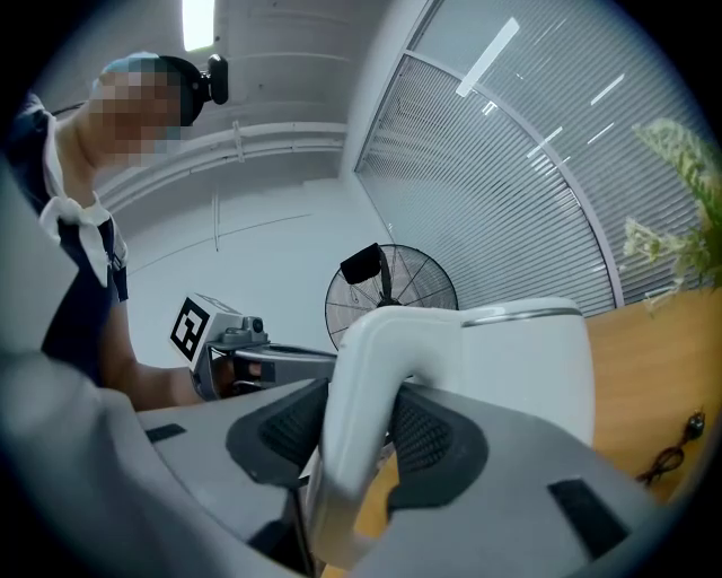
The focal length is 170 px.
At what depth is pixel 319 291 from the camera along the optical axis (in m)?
1.214

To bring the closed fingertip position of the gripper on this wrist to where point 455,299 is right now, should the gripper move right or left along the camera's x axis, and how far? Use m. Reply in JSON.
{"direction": "right", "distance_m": 0.479}

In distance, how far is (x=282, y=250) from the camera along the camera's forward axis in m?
1.234

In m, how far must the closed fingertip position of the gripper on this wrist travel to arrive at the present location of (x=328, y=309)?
0.921

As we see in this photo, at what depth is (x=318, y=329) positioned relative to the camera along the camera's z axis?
1133mm

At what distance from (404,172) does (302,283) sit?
102.8cm

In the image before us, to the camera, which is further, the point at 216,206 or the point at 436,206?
the point at 216,206

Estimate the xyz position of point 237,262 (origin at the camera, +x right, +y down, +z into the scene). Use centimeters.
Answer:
(-94.4, -22.3, 110.9)

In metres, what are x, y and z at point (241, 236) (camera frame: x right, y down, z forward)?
(-0.972, -0.448, 1.172)

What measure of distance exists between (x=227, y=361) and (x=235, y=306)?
1160mm

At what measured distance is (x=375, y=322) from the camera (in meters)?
0.087

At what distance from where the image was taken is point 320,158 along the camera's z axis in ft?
5.438

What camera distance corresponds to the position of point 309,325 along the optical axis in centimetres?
112.4

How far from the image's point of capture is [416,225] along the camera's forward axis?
1013mm

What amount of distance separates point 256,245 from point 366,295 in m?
0.963

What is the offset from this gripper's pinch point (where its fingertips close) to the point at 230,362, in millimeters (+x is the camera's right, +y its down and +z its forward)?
(-127, 19, 34)

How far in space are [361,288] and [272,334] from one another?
2.218ft

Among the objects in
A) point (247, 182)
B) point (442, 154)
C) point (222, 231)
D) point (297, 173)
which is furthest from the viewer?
point (297, 173)

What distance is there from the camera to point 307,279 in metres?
1.217

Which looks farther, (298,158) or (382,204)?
(298,158)

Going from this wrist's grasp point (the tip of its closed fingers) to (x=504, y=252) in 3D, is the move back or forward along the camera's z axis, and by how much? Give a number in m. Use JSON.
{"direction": "forward", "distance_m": 0.497}

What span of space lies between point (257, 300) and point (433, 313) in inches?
49.24

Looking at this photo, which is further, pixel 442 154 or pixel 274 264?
pixel 274 264

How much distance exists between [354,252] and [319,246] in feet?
0.949

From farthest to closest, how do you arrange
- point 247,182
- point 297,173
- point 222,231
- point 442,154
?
point 297,173
point 247,182
point 222,231
point 442,154

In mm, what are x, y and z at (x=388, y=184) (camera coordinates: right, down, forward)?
(186, -772, 1100)

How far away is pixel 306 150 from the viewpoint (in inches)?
50.72
